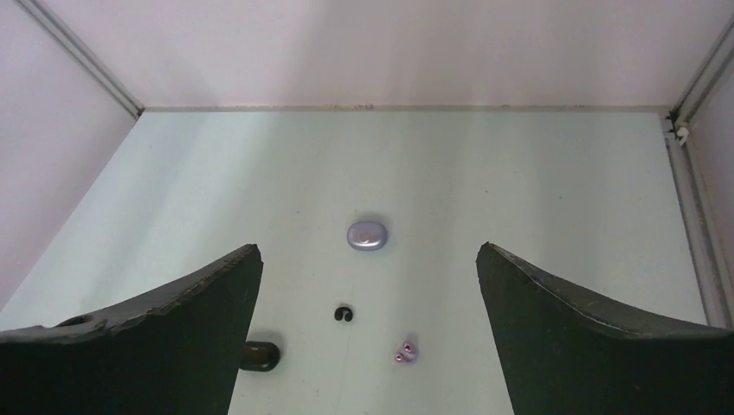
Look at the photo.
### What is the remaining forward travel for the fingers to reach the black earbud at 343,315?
13.8 centimeters

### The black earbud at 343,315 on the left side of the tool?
yep

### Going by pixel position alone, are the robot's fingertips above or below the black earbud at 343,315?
above

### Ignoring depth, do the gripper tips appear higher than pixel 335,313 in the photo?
yep

